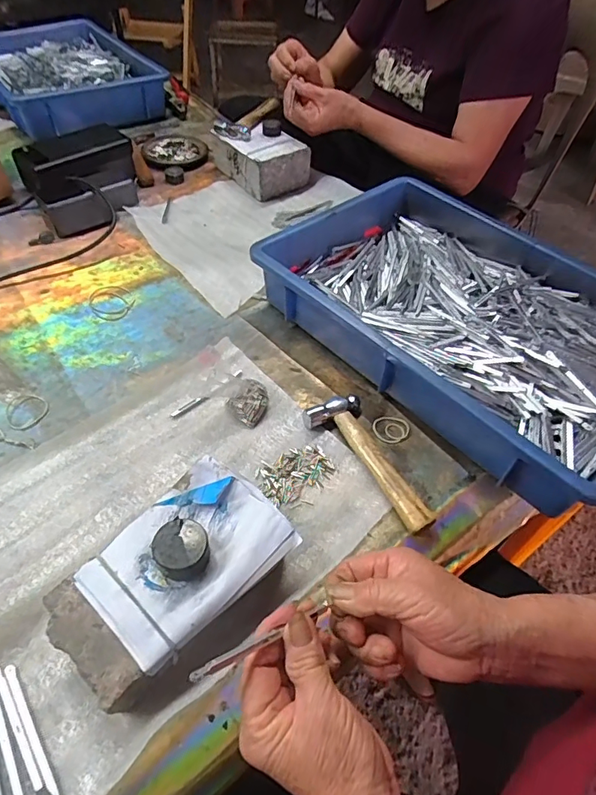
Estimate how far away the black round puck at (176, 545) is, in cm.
33.8
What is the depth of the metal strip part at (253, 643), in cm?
26.5
